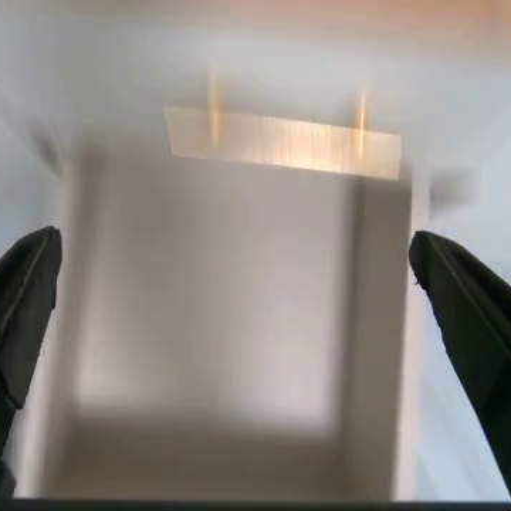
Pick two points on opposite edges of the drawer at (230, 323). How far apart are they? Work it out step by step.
Physical span ≈ 34.3 cm
Edge pixels: (65, 317), (405, 331)
Apparent span = √((405 - 65)² + (331 - 317)²) = 340 px
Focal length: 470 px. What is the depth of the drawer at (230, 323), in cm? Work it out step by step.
Depth = focal length × physical span / apparent span = 470 × 34.3 / 340 = 47.4 cm
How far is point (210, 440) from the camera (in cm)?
51.3
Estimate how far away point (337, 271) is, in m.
0.522
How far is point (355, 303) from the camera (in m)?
0.521
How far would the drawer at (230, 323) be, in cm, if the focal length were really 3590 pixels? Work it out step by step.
Depth = focal length × physical span / apparent span = 3590 × 34.3 / 340 = 362.2 cm
